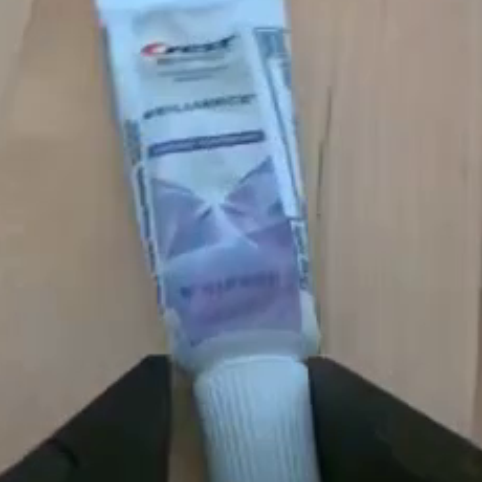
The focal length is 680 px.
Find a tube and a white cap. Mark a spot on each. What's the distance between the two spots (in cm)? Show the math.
Tube: at (193, 24), depth: about 12.0 cm
White cap: at (254, 397), depth: about 9.2 cm
Gap across the image: about 6.1 cm
Depth gap = 12.0 - 9.2 = 2.8 cm
Distance = sqrt(gap across the image^2 + depth gap^2) = sqrt(6.1^2 + 2.8^2) = 6.7 cm
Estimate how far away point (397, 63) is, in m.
0.127
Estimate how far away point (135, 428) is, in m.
0.078
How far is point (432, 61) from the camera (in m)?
0.126
